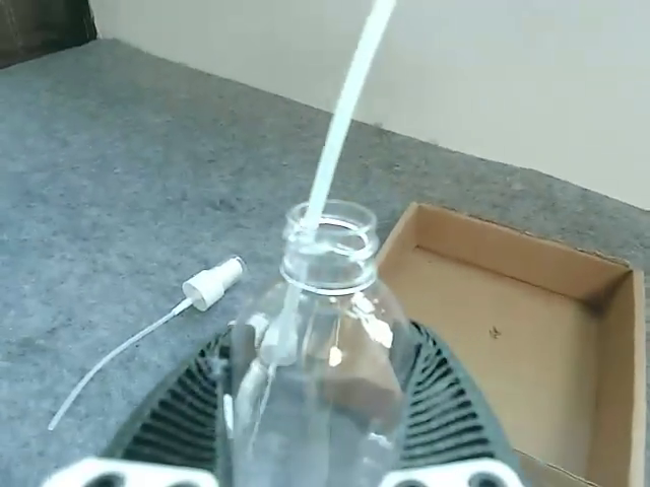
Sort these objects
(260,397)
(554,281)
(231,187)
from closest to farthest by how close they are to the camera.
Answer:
(260,397)
(554,281)
(231,187)

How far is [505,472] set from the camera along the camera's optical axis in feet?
0.243

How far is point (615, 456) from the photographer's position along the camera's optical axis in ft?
0.701

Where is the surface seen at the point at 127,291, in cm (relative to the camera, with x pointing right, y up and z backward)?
(-14.6, -3.3, -32.1)

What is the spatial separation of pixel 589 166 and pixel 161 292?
0.386 meters

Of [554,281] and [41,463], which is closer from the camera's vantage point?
[41,463]

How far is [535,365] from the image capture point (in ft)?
0.931

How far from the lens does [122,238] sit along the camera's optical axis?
0.361m

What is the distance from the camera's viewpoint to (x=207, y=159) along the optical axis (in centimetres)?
45.4

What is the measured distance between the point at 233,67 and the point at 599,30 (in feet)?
1.353

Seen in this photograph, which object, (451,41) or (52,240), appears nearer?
(52,240)

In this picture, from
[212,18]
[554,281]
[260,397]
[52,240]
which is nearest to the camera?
[260,397]

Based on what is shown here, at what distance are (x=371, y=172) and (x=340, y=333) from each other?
362mm

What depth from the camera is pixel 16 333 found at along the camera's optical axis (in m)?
0.291

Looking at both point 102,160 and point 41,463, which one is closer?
point 41,463

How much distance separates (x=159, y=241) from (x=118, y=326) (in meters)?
0.083

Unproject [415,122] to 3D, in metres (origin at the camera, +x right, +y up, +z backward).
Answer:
(0.086, 0.132, -0.498)

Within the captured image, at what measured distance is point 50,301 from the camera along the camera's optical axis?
0.311 meters

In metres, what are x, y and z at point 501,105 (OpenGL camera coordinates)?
(0.158, 0.134, -0.442)

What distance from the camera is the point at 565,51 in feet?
1.284

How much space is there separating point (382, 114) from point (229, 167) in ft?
0.605

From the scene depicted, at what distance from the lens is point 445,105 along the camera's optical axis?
471 millimetres

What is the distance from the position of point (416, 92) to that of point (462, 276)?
0.754 ft
